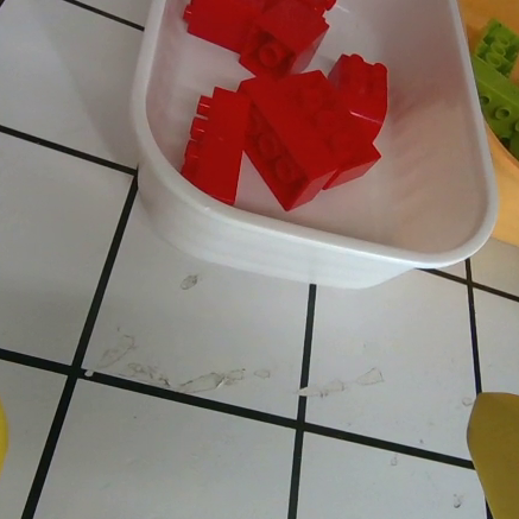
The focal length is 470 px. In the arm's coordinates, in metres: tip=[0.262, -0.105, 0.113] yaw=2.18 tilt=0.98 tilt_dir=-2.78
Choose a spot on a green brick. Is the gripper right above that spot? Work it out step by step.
Green brick: pixel (512, 112)
Going straight down, the gripper lands at: (141, 450)
Error right in the picture: about 0.221 m
Error up in the picture: about 0.208 m
Picture right, in the arm's axes = (cos(yaw), sin(yaw)) = (cos(2.18), sin(2.18)) = (-0.572, 0.820)
Picture up, in the arm's axes = (-sin(yaw), cos(yaw)) = (-0.820, -0.572)
Move = error right * picture right + error up * picture up = 0.221 * (-0.572, 0.820) + 0.208 * (-0.820, -0.572) = (-0.297, 0.062) m
Goal = tip + move = (0.262, -0.105) + (-0.297, 0.062) = (-0.035, -0.043) m
Length of the move = sqrt((-0.297)^2 + 0.062^2) = 0.303 m
Lined up (within 0.02 m)? 0.303 >= 0.02, so no
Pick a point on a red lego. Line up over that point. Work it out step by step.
Red lego: pixel (216, 144)
Going straight down, the gripper lands at: (141, 450)
Error right in the picture: about 0.017 m
Error up in the picture: about 0.127 m
Picture right, in the arm's axes = (cos(yaw), sin(yaw)) = (cos(2.18), sin(2.18)) = (-0.572, 0.820)
Picture up, in the arm's axes = (-sin(yaw), cos(yaw)) = (-0.820, -0.572)
Move = error right * picture right + error up * picture up = 0.017 * (-0.572, 0.820) + 0.127 * (-0.820, -0.572) = (-0.114, -0.059) m
Goal = tip + move = (0.262, -0.105) + (-0.114, -0.059) = (0.148, -0.164) m
Length of the move = sqrt((-0.114)^2 + (-0.059)^2) = 0.128 m
Lined up before the move (within 0.02 m)? 0.128 >= 0.02, so no
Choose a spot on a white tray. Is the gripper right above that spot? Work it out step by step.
White tray: pixel (419, 211)
Going straight down, the gripper lands at: (141, 450)
Error right in the picture: about 0.131 m
Error up in the picture: about 0.116 m
Picture right, in the arm's axes = (cos(yaw), sin(yaw)) = (cos(2.18), sin(2.18)) = (-0.572, 0.820)
Picture up, in the arm's axes = (-sin(yaw), cos(yaw)) = (-0.820, -0.572)
Move = error right * picture right + error up * picture up = 0.131 * (-0.572, 0.820) + 0.116 * (-0.820, -0.572) = (-0.170, 0.041) m
Goal = tip + move = (0.262, -0.105) + (-0.170, 0.041) = (0.092, -0.064) m
Length of the move = sqrt((-0.170)^2 + 0.041^2) = 0.175 m
Lined up (within 0.02 m)? 0.175 >= 0.02, so no
